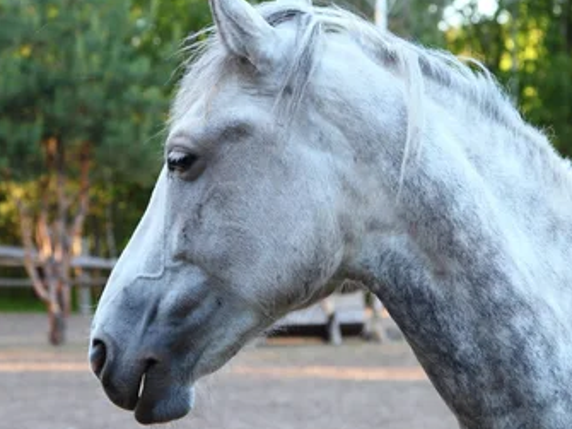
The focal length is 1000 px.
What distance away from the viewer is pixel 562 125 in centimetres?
2180

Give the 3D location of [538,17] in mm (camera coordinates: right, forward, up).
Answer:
(5837, 23964, 4551)

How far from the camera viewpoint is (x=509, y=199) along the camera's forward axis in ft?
6.33

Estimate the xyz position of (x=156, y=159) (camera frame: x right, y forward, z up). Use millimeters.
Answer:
(-1778, 13686, 750)

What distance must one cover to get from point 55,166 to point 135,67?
1.73 m

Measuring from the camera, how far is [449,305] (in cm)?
182

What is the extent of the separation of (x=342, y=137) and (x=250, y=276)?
30 cm

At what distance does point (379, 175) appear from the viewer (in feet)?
5.99

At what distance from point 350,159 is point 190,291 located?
0.37 m

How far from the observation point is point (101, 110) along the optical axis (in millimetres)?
13067

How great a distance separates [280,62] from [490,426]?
2.49 feet

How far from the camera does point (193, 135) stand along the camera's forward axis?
6.00 ft

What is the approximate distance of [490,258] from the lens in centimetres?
184

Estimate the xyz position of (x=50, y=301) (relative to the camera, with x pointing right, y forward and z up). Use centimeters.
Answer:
(-312, 1308, -115)

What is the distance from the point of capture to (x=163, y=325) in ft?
5.95

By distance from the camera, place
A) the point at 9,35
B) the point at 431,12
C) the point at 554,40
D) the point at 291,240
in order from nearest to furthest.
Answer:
the point at 291,240
the point at 9,35
the point at 431,12
the point at 554,40

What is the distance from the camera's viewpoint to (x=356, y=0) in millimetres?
19354

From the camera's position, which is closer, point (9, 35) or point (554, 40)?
point (9, 35)

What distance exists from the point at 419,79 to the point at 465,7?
23013 mm

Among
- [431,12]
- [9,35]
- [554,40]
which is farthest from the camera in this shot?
[554,40]

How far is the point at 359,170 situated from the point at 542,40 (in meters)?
22.9

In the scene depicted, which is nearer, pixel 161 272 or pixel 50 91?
pixel 161 272

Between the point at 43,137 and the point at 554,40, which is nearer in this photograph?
the point at 43,137
